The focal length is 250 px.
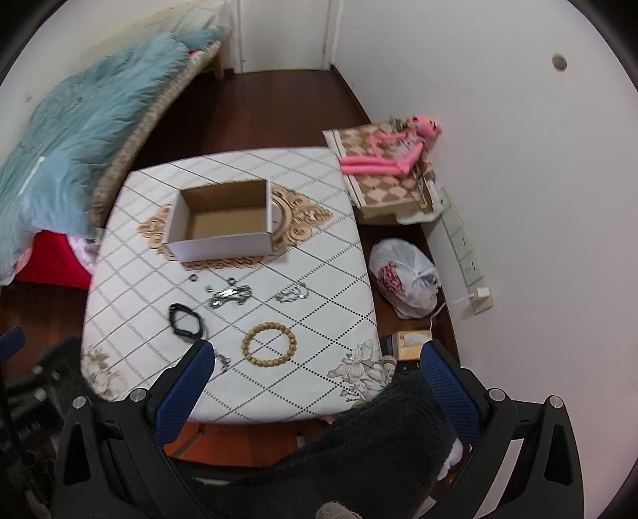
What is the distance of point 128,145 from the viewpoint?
1.913ft

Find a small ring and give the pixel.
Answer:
[193,278]

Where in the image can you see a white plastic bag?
(407, 280)

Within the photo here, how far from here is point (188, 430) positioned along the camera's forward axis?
60.8 centimetres

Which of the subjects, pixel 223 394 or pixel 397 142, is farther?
pixel 397 142

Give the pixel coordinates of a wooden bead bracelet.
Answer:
(269, 345)

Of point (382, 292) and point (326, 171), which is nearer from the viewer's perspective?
point (326, 171)

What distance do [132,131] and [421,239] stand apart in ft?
3.993

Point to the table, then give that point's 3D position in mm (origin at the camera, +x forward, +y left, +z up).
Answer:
[339, 280], at (422, -38, -15)

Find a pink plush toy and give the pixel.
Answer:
(395, 152)

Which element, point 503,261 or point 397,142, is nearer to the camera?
point 503,261

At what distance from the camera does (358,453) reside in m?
0.249

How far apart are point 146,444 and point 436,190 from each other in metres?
0.967

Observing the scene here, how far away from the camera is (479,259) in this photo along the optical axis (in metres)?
0.629

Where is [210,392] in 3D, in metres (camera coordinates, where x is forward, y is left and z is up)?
(0.323, 0.165, -0.187)

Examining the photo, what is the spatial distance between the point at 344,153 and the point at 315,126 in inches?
25.82

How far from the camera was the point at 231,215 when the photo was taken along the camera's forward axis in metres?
0.457

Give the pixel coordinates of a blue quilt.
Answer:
(72, 132)

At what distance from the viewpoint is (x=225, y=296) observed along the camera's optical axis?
0.391 meters

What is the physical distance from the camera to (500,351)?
21.29 inches

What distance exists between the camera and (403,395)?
0.297 m

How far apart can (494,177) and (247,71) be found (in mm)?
2448

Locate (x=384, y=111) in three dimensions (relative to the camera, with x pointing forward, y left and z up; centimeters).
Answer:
(110.1, -36.5, 87.3)
